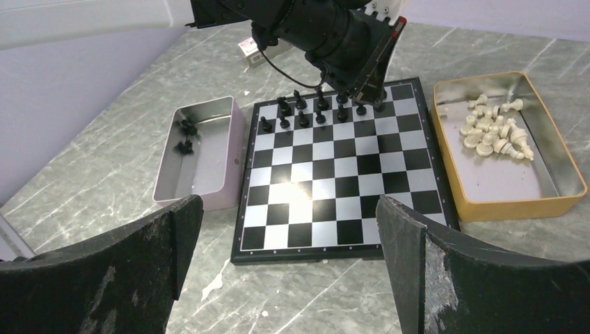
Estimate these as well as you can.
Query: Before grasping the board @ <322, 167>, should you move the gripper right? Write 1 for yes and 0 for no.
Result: 1
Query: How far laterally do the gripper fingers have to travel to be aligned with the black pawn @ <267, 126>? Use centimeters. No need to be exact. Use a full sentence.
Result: The left/right gap between the gripper fingers and the black pawn @ <267, 126> measures 5 centimeters to the left.
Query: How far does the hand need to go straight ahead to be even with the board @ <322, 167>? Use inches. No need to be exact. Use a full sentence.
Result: The remaining forward travel before the fingers are even with the board @ <322, 167> is 8 inches.
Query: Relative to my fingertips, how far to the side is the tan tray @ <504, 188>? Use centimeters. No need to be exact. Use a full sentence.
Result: The left/right gap between the gripper fingers and the tan tray @ <504, 188> measures 26 centimeters to the right.
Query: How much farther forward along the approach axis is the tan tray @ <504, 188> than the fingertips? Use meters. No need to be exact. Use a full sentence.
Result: Ignoring sideways offset, the tan tray @ <504, 188> is ahead of the fingertips along the approach axis by 0.13 meters.
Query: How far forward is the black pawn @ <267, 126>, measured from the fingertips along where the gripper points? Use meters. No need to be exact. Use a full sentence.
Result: To be level with the black pawn @ <267, 126>, the gripper must still advance 0.29 meters.
